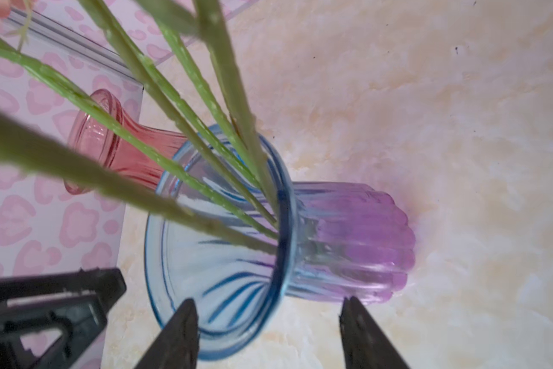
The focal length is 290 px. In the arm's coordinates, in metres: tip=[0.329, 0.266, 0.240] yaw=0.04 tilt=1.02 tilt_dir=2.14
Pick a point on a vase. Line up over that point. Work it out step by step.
Vase: at (106, 141)
Where the gripper would land: (285, 310)
Error right in the picture ≈ -0.189 m
Error up in the picture ≈ 0.111 m
Picture right, in the arm's axes = (cos(yaw), sin(yaw)) = (cos(0.04), sin(0.04)) = (0.999, 0.040)
Picture up, in the arm's axes = (-sin(yaw), cos(yaw)) = (-0.040, 0.999)
Move = error right · picture right + error up · picture up = -0.189 · (0.999, 0.040) + 0.111 · (-0.040, 0.999) = (-0.193, 0.103) m
New position = tip + move = (0.329, 0.266) + (-0.193, 0.103) = (0.136, 0.369) m
Distance to move = √((-0.193)² + 0.103²) = 0.219 m
Lined up already (within 0.02 m)? 0.219 ≥ 0.02, so no
